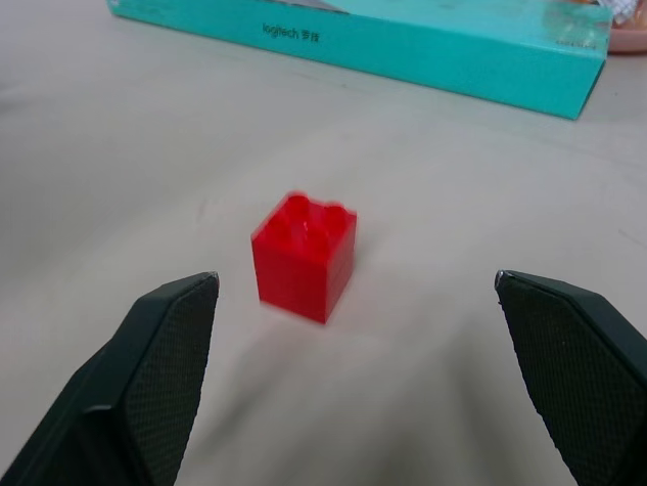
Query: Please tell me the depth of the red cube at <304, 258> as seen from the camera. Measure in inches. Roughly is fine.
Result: Somewhere near 5 in.
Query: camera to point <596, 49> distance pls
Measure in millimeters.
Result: I'd say 263 mm.
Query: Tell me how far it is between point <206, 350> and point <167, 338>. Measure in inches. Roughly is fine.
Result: I'd say 1 in.
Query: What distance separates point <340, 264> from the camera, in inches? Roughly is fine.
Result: 6 in or so.
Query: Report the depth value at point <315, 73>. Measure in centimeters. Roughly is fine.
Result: 33 cm or so.
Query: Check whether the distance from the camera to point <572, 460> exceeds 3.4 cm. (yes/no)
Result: yes
